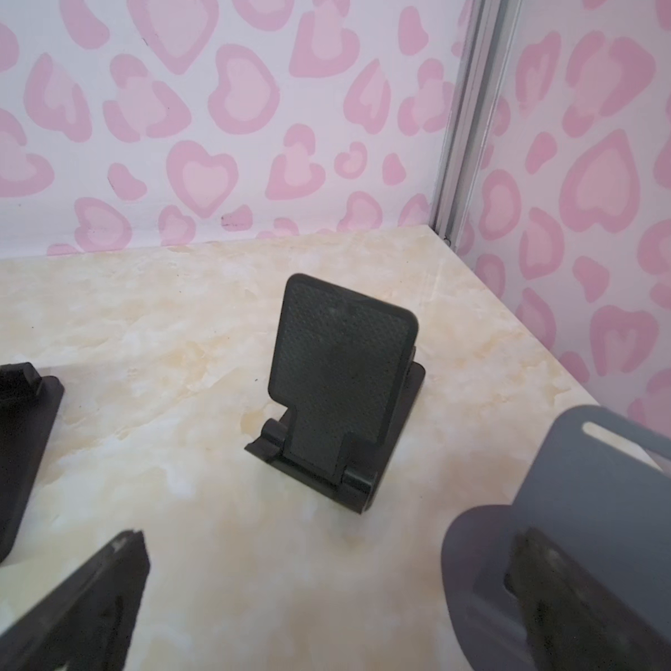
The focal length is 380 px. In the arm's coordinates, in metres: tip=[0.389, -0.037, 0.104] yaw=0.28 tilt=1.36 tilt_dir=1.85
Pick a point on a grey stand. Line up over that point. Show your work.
Grey stand: pixel (670, 546)
Spot straight below the gripper: (319, 663)
Gap right in the picture ~ 0.105 m
Gap up in the picture ~ 0.008 m
Picture right, in the arm's axes = (cos(yaw), sin(yaw)) = (cos(0.28), sin(0.28)) = (0.961, 0.276)
Picture up, in the arm's axes = (-sin(yaw), cos(yaw)) = (-0.276, 0.961)
Move = gap right * picture right + gap up * picture up = 0.105 * (0.961, 0.276) + 0.008 * (-0.276, 0.961) = (0.099, 0.037) m
Target = tip + move = (0.389, -0.037) + (0.099, 0.037) = (0.488, 0.000) m
Distance to move = sqrt(0.099**2 + 0.037**2) = 0.106 m
Lined up before the move (within 0.02 m)? 0.106 >= 0.02, so no
